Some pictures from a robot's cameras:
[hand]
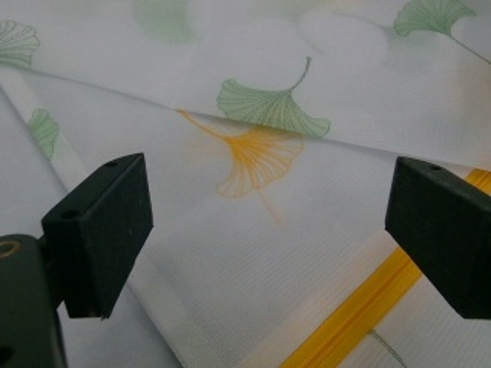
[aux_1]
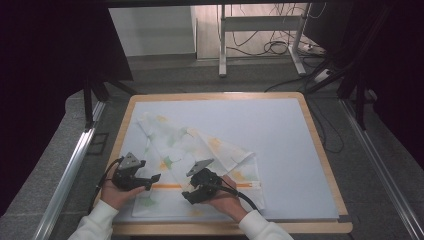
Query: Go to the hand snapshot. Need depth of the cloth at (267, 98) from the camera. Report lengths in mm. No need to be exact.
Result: 164
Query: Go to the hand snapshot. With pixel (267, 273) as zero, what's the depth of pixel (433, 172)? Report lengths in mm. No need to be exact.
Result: -35
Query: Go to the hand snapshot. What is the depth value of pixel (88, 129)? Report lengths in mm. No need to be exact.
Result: 151
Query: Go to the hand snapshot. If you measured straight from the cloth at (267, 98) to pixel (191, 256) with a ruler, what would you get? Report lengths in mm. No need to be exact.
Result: 85
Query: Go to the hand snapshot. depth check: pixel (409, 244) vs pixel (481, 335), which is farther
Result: pixel (481, 335)
